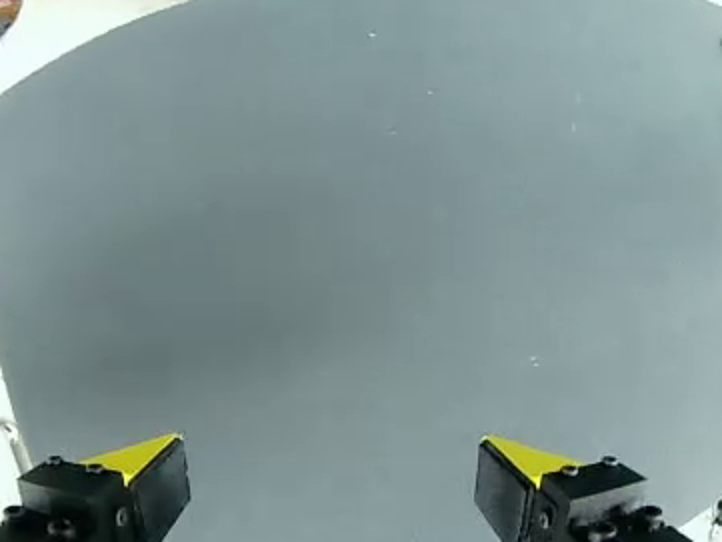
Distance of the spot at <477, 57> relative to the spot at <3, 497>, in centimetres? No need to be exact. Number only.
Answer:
169
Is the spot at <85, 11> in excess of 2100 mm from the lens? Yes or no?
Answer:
no
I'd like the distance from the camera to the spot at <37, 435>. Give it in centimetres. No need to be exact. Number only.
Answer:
29
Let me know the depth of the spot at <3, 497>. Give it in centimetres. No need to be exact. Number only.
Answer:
88
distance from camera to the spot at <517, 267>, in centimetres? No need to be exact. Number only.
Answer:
33
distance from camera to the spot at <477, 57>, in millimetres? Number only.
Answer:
337
